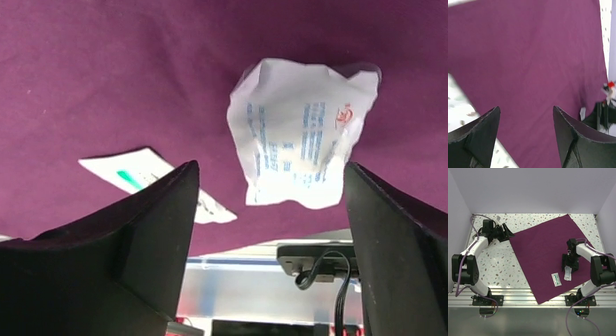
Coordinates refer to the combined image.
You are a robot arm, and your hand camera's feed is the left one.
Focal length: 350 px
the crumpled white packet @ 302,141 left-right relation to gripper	right
